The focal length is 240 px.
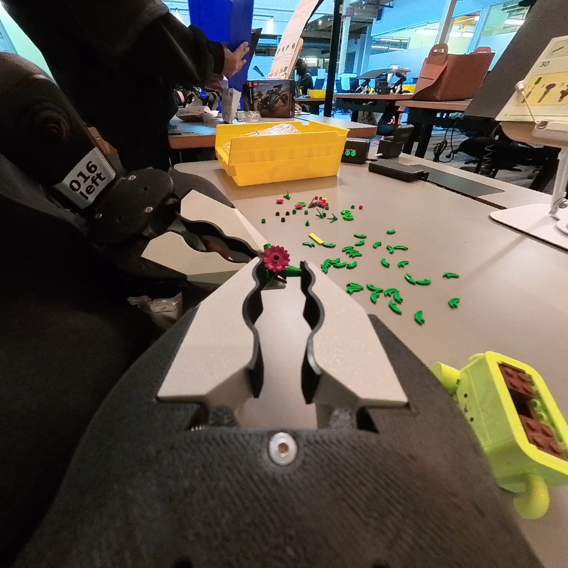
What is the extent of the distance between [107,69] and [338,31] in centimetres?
136.4

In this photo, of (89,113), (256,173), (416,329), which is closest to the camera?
(416,329)

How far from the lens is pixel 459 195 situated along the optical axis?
51.3 cm

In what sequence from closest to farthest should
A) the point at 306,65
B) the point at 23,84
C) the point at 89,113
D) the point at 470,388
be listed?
the point at 23,84 < the point at 470,388 < the point at 89,113 < the point at 306,65

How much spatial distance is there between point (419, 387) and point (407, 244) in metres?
0.338

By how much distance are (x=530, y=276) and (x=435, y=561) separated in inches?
15.19

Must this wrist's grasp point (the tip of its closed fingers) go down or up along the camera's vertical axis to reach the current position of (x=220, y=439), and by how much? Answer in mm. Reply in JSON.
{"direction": "down", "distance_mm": 48}

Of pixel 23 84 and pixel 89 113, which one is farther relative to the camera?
pixel 89 113

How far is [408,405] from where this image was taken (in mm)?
62

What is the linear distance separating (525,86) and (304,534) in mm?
577

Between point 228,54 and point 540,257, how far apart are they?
2.910ft

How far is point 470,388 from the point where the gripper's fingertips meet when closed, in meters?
0.149

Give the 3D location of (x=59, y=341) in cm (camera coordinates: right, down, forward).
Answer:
(-13.2, 3.4, 14.0)

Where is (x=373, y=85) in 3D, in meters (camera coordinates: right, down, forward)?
(1.000, -2.220, 2.663)

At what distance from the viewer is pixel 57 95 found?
0.127 m

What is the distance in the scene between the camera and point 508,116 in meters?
0.363

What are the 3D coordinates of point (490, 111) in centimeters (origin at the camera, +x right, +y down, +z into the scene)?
(33.5, -27.9, 38.7)

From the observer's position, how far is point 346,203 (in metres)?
0.481

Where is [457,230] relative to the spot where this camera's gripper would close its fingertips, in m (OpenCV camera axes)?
(0.286, -0.074, 0.239)

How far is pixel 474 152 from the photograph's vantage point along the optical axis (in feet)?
5.999

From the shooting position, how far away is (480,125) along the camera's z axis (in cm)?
156.2

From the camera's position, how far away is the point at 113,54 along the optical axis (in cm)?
51.1

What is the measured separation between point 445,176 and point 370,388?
2.442 feet

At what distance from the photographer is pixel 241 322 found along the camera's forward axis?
88 millimetres

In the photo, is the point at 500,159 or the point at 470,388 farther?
the point at 500,159

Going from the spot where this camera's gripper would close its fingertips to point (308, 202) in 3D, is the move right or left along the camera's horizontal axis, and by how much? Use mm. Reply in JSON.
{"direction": "right", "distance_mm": 51}
